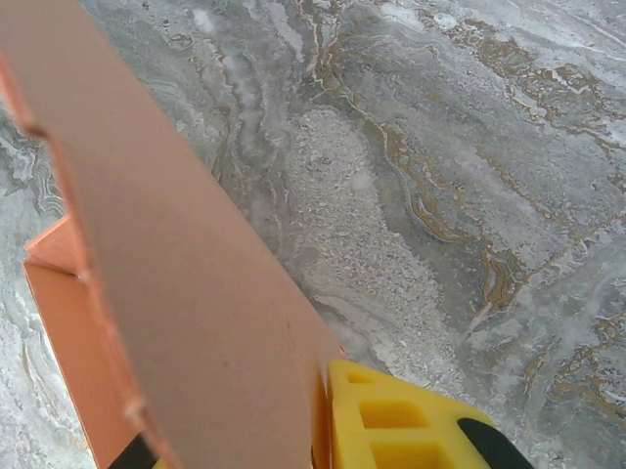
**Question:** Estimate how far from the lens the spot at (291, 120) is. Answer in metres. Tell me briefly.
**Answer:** 0.255 m, roughly.

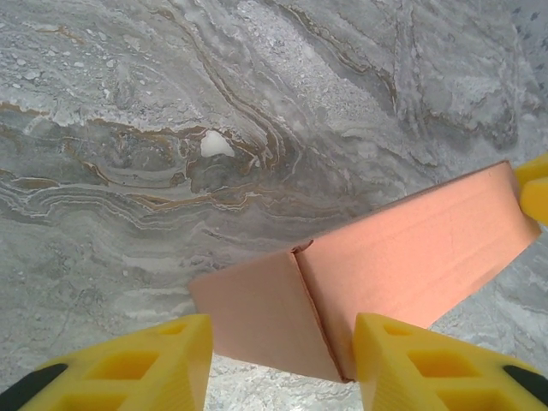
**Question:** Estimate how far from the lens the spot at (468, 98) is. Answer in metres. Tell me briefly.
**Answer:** 0.399 m, roughly.

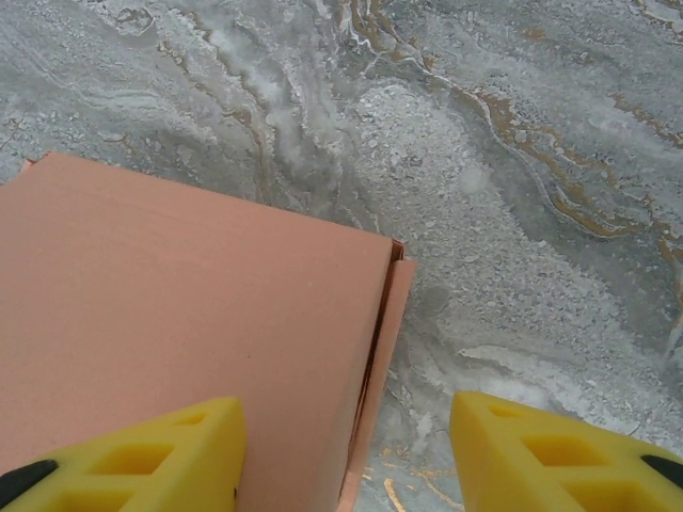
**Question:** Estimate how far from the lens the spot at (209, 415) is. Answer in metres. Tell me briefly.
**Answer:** 0.081 m, roughly.

